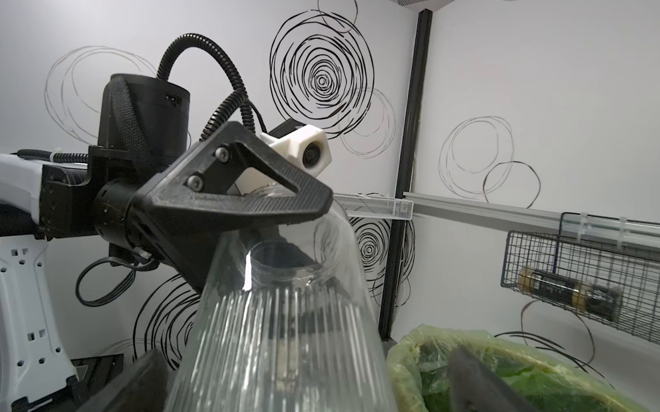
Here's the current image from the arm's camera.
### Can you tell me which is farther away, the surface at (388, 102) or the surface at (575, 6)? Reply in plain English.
The surface at (388, 102).

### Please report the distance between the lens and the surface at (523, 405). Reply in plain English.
7.5 cm or so.

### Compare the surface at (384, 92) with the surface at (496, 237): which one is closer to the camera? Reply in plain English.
The surface at (496, 237) is closest.

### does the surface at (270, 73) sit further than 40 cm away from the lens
Yep

